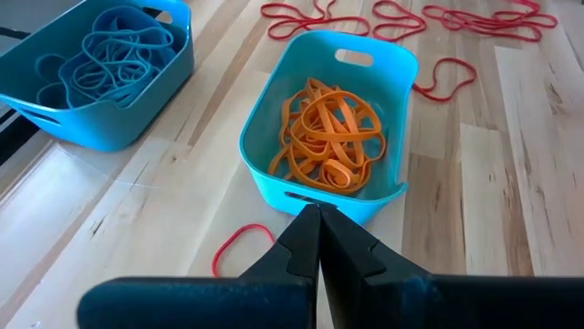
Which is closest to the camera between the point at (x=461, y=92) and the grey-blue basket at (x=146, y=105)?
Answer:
That would be the grey-blue basket at (x=146, y=105).
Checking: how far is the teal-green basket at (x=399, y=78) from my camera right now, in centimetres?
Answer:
Somewhere near 24.7 cm.
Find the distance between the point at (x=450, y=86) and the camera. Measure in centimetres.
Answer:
It's about 30.2 cm away.
